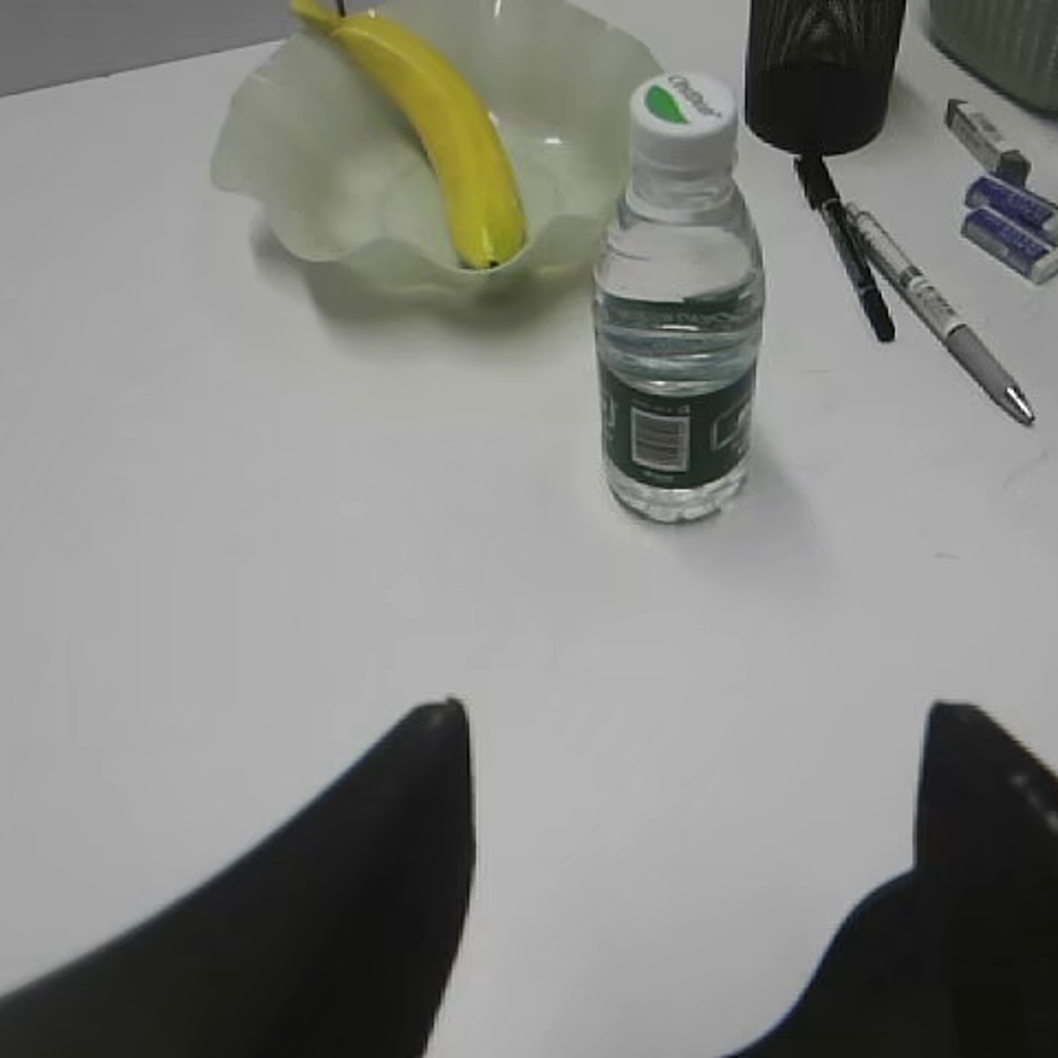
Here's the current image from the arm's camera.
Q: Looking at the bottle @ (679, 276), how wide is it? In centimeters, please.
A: 5.5
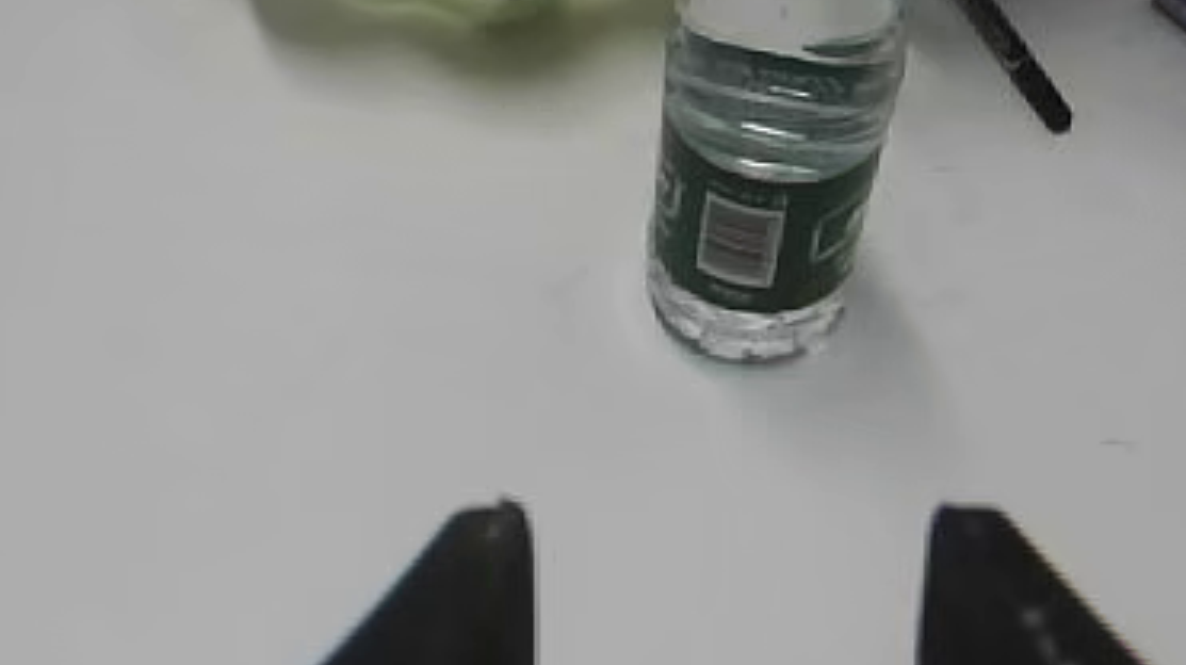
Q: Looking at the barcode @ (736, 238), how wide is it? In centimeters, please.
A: 2.0
